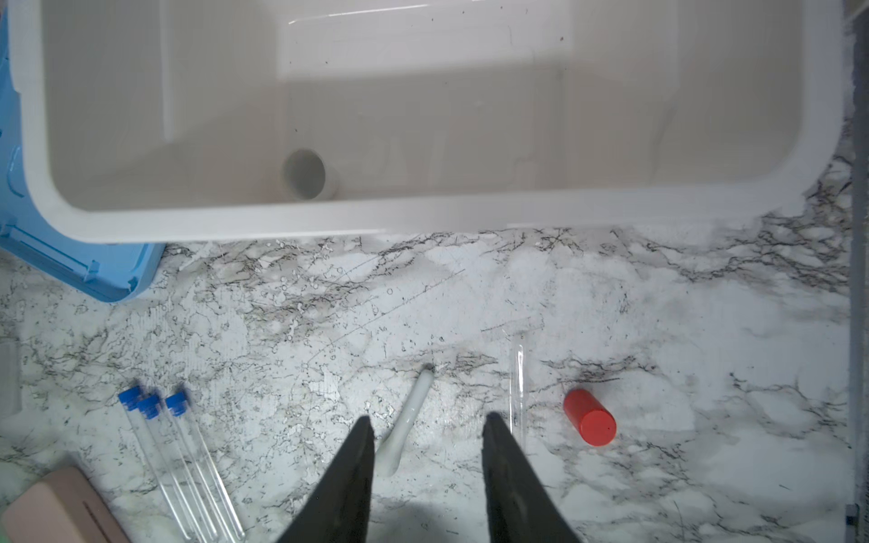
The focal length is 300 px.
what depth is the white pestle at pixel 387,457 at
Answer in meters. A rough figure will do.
0.29m
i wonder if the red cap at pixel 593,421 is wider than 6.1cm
no
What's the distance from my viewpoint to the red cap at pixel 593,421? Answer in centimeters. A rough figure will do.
24cm
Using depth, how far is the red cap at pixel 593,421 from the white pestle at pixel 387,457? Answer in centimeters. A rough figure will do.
19cm
